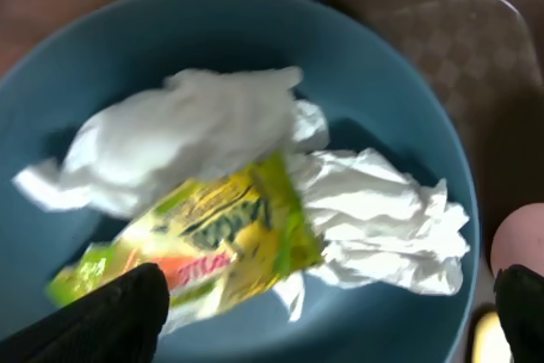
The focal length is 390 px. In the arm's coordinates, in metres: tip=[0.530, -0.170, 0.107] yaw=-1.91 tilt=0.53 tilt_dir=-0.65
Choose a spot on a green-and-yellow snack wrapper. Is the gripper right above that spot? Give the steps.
Green-and-yellow snack wrapper: pixel (215, 236)
Going straight down, the gripper lands at: (304, 245)
Gap right in the image ≈ -0.033 m
Gap up in the image ≈ 0.001 m
Image right, in the arm's axes = (cos(yaw), sin(yaw)) = (cos(-1.91), sin(-1.91)) = (-0.333, -0.943)
Image up, in the arm's axes = (-sin(yaw), cos(yaw)) = (0.943, -0.333)
Move = gap right · image right + gap up · image up = -0.033 · (-0.333, -0.943) + 0.001 · (0.943, -0.333) = (0.012, 0.031) m
Target = tip + move = (0.530, -0.170) + (0.012, 0.031) = (0.542, -0.139) m
Distance to move = √(0.012² + 0.031²) = 0.033 m
Lined up (within 0.02 m)? 0.033 ≥ 0.02, so no
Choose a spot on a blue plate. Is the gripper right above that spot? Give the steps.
Blue plate: pixel (18, 136)
Going straight down, the gripper lands at: (304, 245)
Gap right in the image ≈ -0.111 m
Gap up in the image ≈ 0.039 m
Image right, in the arm's axes = (cos(yaw), sin(yaw)) = (cos(-1.91), sin(-1.91)) = (-0.333, -0.943)
Image up, in the arm's axes = (-sin(yaw), cos(yaw)) = (0.943, -0.333)
Move = gap right · image right + gap up · image up = -0.111 · (-0.333, -0.943) + 0.039 · (0.943, -0.333) = (0.074, 0.092) m
Target = tip + move = (0.530, -0.170) + (0.074, 0.092) = (0.604, -0.078) m
Distance to move = √(0.074² + 0.092²) = 0.118 m
Lined up (within 0.02 m)? 0.118 ≥ 0.02, so no
